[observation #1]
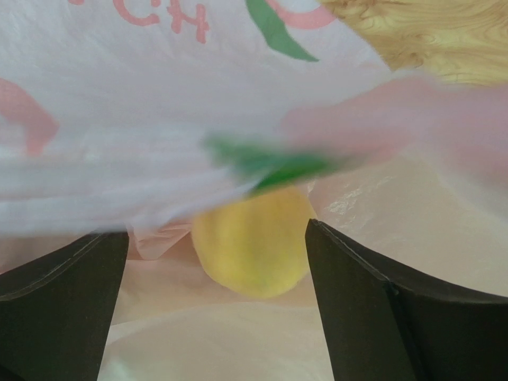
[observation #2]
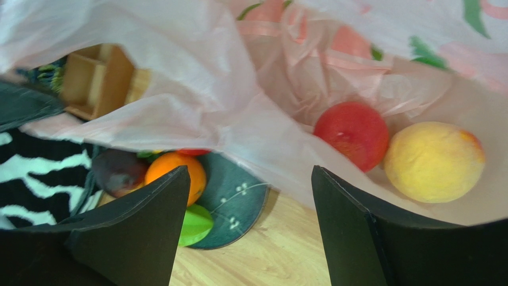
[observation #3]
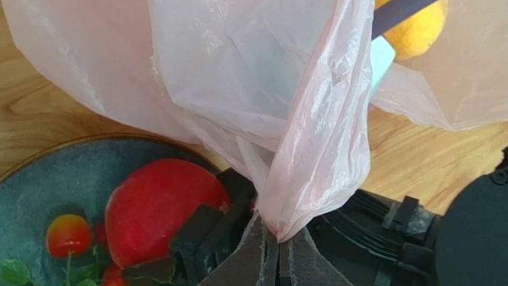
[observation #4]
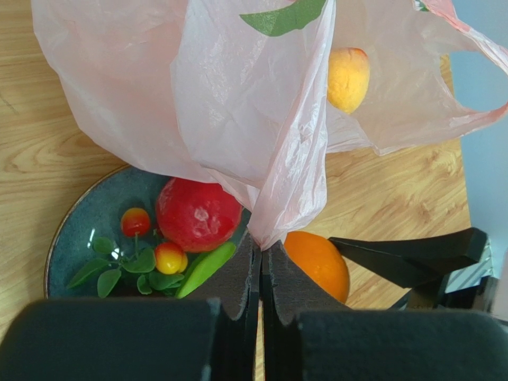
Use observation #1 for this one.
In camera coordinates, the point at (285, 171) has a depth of 25.8 centimetres.
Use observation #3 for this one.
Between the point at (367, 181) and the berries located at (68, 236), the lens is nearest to the berries located at (68, 236).
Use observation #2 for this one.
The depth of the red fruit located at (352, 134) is 24.9 centimetres.
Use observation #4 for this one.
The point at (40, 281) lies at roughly 29.1 centimetres from the camera.
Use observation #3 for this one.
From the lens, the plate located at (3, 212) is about 28.0 centimetres away.
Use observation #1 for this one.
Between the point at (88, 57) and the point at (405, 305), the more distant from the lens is the point at (88, 57).
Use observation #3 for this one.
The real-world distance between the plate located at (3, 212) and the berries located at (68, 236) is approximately 3.7 centimetres.
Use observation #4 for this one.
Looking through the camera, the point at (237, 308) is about 7.2 centimetres away.
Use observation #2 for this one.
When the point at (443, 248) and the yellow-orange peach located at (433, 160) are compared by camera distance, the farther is the yellow-orange peach located at (433, 160).
